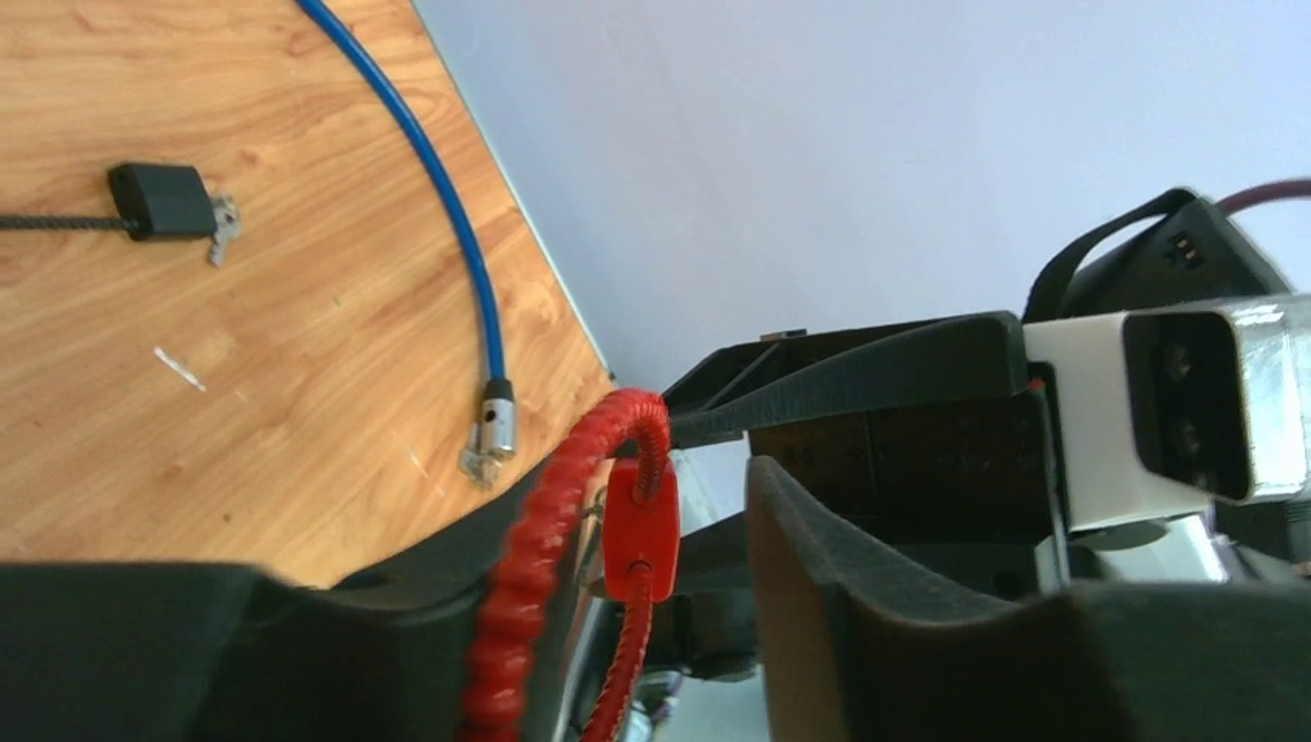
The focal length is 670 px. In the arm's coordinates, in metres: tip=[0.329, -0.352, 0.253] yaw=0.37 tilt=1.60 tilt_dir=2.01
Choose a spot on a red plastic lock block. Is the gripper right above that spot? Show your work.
Red plastic lock block: at (639, 526)
Spot straight below the gripper: (68, 649)
Error right in the image: about 0.011 m
Error up in the image: about -0.007 m (measured parallel to the ground, though from here the point appears above the landing spot)
Image right, in the arm's axes = (cos(yaw), sin(yaw)) = (cos(0.37), sin(0.37)) = (0.932, 0.362)
Image up, in the arm's axes = (-sin(yaw), cos(yaw)) = (-0.362, 0.932)
Move = error right * image right + error up * image up = 0.011 * (0.932, 0.362) + (-0.007) * (-0.362, 0.932) = (0.013, -0.003) m
Goal = tip + move = (0.329, -0.352) + (0.013, -0.003) = (0.342, -0.355) m
Length of the move = sqrt(0.013^2 + (-0.003)^2) = 0.013 m
Lined up (within 0.02 m)? 0.013 < 0.02, so yes
